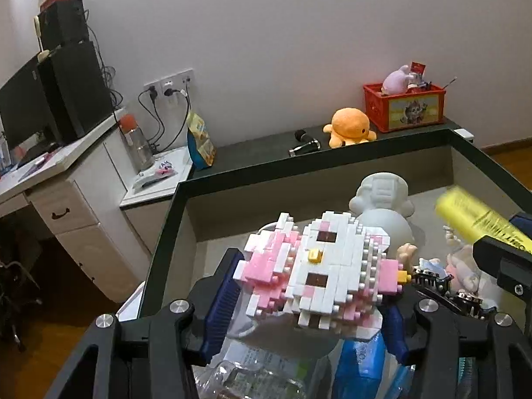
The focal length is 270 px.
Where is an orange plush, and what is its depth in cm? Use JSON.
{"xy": [351, 126], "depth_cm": 94.5}
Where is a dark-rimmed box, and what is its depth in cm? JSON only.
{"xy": [308, 159], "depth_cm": 24.1}
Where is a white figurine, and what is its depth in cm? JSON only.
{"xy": [384, 202], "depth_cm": 18.3}
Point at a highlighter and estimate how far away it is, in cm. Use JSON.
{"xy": [482, 220], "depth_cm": 11.6}
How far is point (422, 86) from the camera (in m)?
1.069
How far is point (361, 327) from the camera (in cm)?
7.2
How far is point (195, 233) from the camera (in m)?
0.242
